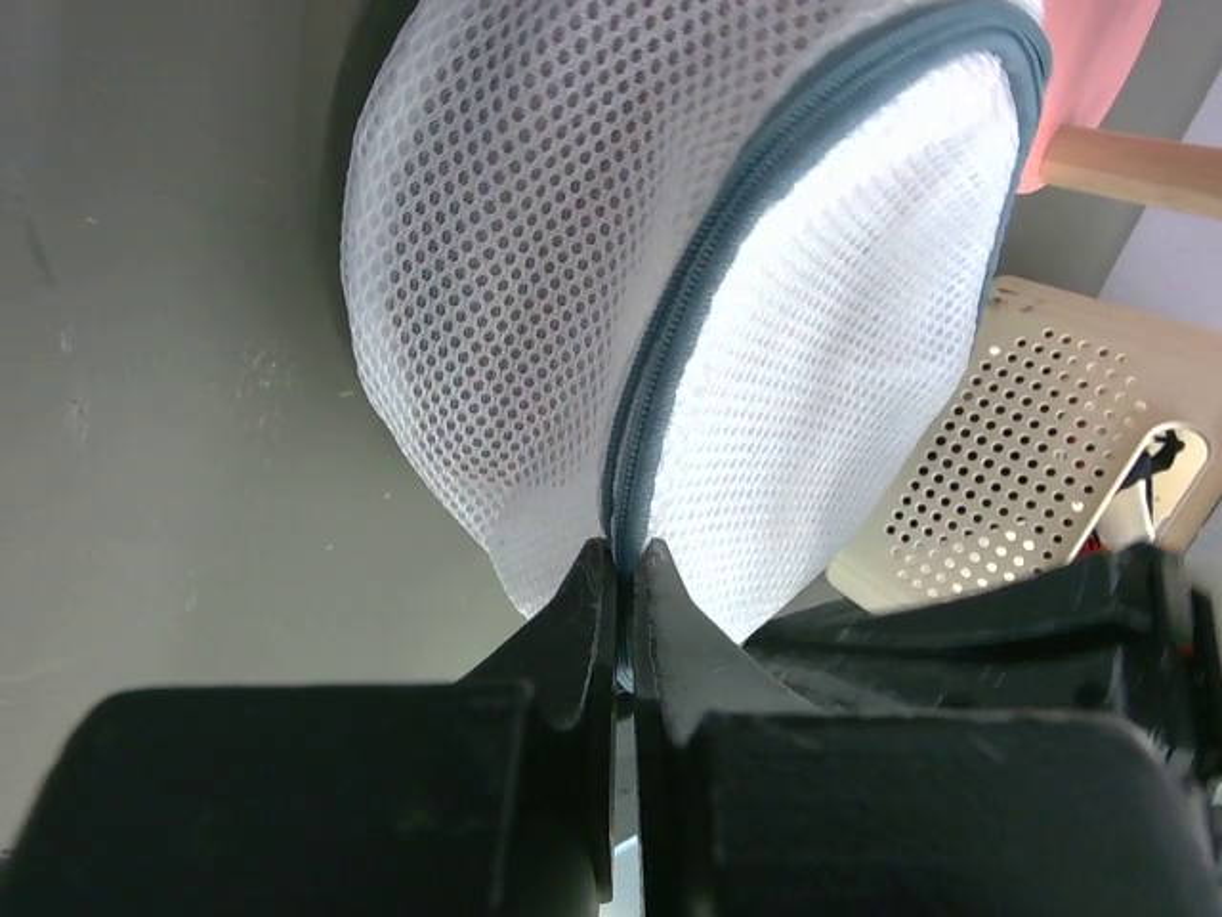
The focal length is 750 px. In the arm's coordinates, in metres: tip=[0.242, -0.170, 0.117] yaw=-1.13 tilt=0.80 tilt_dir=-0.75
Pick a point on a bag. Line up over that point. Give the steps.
Bag: at (575, 268)
Spot straight below the gripper: (566, 514)
Offset right in the image ~ 0.014 m
Offset up in the image ~ 0.048 m
Image right, in the arm's axes = (cos(yaw), sin(yaw)) = (cos(-1.13), sin(-1.13)) = (0.427, -0.904)
Image up, in the arm's axes = (-sin(yaw), cos(yaw)) = (0.904, 0.427)
Move = offset right * image right + offset up * image up = 0.014 * (0.427, -0.904) + 0.048 * (0.904, 0.427) = (0.049, 0.008) m
New position = tip + move = (0.242, -0.170) + (0.049, 0.008) = (0.291, -0.162) m
Length of the move = sqrt(0.049**2 + 0.008**2) = 0.050 m
Lined up already (within 0.02 m)? 0.050 >= 0.02, so no
